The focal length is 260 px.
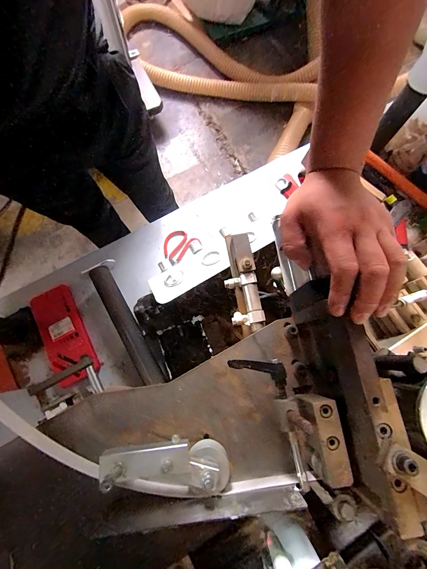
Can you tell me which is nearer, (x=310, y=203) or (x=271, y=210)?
(x=310, y=203)

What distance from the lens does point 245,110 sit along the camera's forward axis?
5.116 feet

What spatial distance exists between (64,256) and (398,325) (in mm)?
1381

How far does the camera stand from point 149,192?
73.9cm

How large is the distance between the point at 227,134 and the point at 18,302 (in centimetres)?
140.2

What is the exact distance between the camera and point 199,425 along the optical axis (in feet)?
1.052

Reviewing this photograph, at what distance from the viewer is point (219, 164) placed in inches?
57.72

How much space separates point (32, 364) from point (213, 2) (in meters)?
1.964

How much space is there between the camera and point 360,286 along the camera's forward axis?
24.6cm

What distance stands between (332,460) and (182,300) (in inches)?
18.14

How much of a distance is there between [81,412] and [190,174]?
136.0 centimetres

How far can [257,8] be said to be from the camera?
1664 mm

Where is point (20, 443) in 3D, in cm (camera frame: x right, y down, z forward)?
(-22.7, 18.6, 30.8)

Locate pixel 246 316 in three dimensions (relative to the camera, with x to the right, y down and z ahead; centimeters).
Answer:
(4.9, 4.7, 38.4)

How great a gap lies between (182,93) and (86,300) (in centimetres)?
152.0

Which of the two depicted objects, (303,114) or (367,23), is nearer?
(367,23)

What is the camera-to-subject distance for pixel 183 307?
657mm

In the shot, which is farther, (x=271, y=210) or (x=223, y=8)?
(x=223, y=8)

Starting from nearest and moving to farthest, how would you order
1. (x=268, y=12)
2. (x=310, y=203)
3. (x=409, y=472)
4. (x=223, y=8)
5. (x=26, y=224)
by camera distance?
(x=409, y=472)
(x=310, y=203)
(x=26, y=224)
(x=223, y=8)
(x=268, y=12)

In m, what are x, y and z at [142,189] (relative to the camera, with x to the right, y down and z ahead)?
(-0.195, -0.259, 0.718)

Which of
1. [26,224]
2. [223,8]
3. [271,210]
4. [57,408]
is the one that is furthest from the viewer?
[223,8]

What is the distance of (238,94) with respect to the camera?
5.194 ft

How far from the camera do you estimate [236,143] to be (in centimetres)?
152.1
